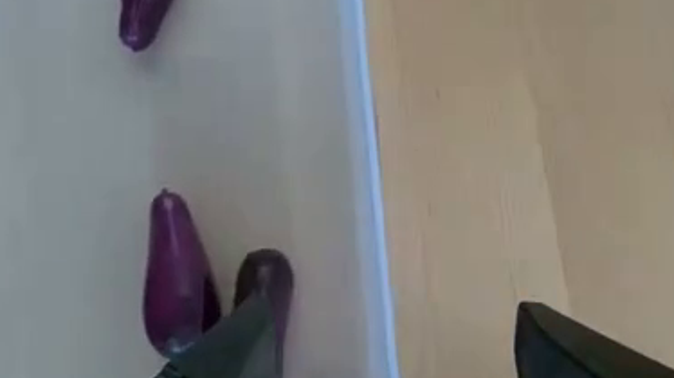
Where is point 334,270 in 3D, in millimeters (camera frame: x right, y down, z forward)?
(-1, 29, 205)

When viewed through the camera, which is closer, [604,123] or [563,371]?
[563,371]

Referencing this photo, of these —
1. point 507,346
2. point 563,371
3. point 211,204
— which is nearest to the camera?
point 563,371

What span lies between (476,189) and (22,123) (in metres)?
0.173

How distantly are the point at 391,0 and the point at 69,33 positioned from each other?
127 millimetres

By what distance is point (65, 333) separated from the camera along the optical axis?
0.206m

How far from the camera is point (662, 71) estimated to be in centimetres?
21.7

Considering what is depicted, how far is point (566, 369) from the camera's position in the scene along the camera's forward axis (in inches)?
3.14

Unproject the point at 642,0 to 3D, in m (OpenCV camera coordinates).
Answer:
(0.116, -0.071, 0.225)

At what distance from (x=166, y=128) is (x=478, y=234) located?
12.1 centimetres

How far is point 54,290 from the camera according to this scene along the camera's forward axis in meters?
0.211

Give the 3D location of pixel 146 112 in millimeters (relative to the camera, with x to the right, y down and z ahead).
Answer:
(-72, -28, 227)

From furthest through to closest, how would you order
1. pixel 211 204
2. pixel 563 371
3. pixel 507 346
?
pixel 211 204, pixel 507 346, pixel 563 371

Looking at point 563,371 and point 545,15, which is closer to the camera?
point 563,371

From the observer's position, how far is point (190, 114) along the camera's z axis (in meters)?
0.226

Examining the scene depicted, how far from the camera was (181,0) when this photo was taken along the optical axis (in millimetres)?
239

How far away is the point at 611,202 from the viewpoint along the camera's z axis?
0.673 ft

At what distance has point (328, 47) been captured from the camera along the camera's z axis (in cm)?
22.9

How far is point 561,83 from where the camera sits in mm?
219

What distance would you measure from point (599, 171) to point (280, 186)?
11.4 cm

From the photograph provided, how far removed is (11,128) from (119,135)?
0.043 metres

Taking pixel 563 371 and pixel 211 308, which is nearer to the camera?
pixel 563 371

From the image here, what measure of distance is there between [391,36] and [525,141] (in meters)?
0.064
